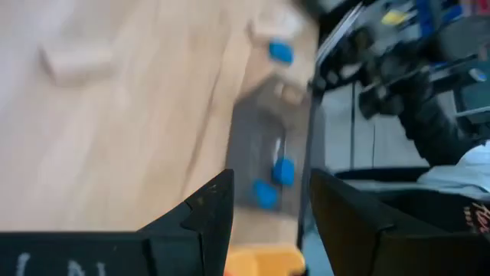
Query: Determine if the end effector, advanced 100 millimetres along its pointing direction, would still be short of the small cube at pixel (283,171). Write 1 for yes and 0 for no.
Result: 1
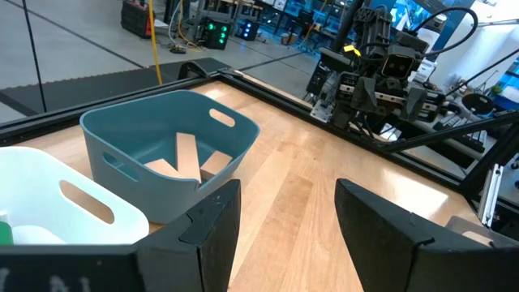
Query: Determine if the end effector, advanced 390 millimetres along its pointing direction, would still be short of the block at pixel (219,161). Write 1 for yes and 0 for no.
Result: 0
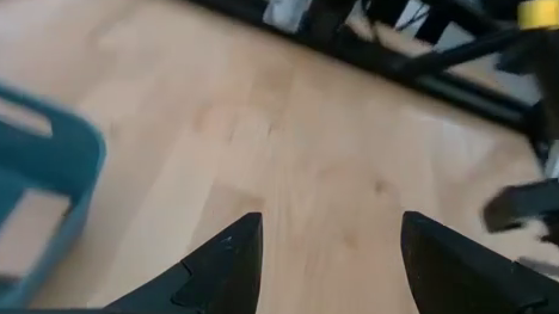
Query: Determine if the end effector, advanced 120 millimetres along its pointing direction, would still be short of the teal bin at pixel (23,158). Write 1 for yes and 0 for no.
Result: 1
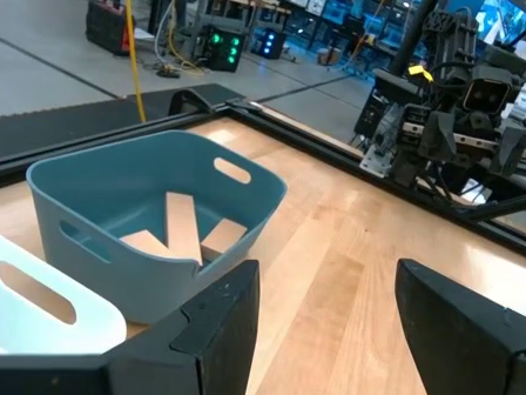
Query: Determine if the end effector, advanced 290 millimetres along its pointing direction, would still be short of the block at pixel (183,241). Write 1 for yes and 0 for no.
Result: 0
